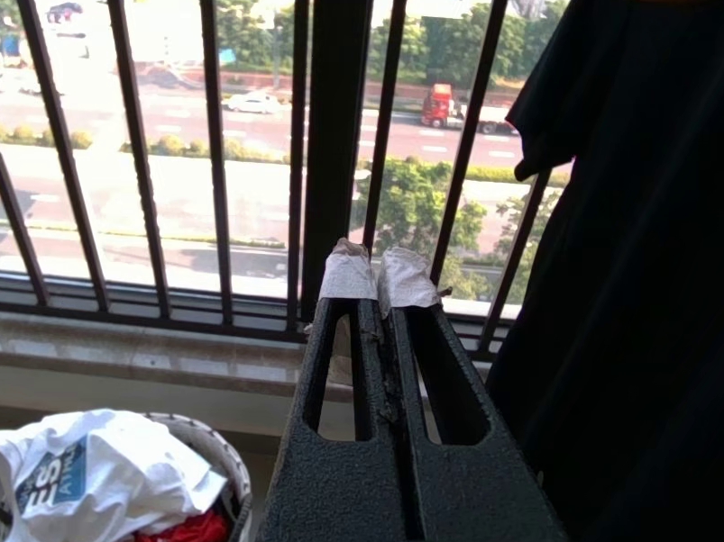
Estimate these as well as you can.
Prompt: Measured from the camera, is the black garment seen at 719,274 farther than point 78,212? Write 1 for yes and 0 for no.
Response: 0

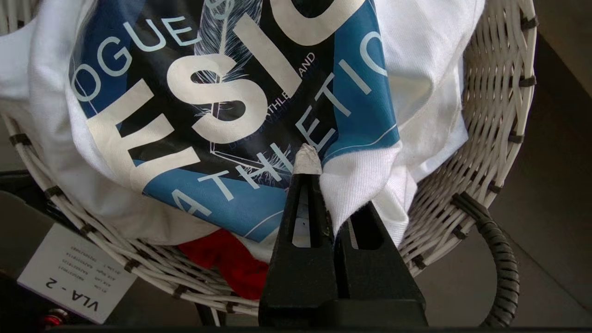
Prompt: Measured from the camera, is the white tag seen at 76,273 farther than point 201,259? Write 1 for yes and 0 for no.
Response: 1

